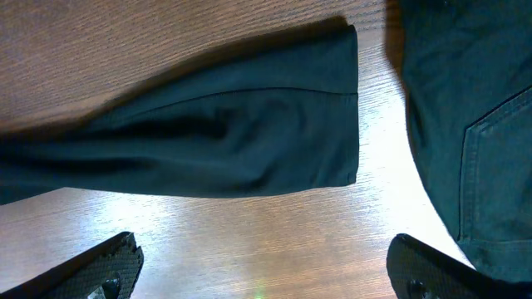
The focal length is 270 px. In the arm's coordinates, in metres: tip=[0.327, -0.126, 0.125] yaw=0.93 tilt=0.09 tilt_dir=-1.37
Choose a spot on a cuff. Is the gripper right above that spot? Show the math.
Cuff: at (274, 142)
Where the gripper would land: (274, 114)
Gap right in the image ≈ 0.000 m
Gap up in the image ≈ -0.024 m
Image right, in the arm's axes = (cos(yaw), sin(yaw)) = (cos(0.93), sin(0.93)) = (0.598, 0.802)
Image up, in the arm's axes = (-sin(yaw), cos(yaw)) = (-0.802, 0.598)
Move = gap right × image right + gap up × image up = 0.000 × (0.598, 0.802) + (-0.024) × (-0.802, 0.598) = (0.019, -0.014) m
Goal = tip + move = (0.327, -0.126) + (0.019, -0.014) = (0.346, -0.140) m
Length of the move = √(0.019² + (-0.014)²) = 0.024 m
Lined up (within 0.02 m)? 0.024 ≥ 0.02, so no
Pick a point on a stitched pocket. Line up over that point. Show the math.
Stitched pocket: at (499, 183)
Where the gripper would land: (274, 114)
Gap right in the image ≈ 0.178 m
Gap up in the image ≈ -0.047 m
Image right, in the arm's axes = (cos(yaw), sin(yaw)) = (cos(0.93), sin(0.93)) = (0.598, 0.802)
Image up, in the arm's axes = (-sin(yaw), cos(yaw)) = (-0.802, 0.598)
Move = gap right × image right + gap up × image up = 0.178 × (0.598, 0.802) + (-0.047) × (-0.802, 0.598) = (0.144, 0.115) m
Goal = tip + move = (0.327, -0.126) + (0.144, 0.115) = (0.471, -0.011) m
Length of the move = √(0.144² + 0.115²) = 0.184 m
Lined up before the move (within 0.02 m)? 0.184 ≥ 0.02, so no
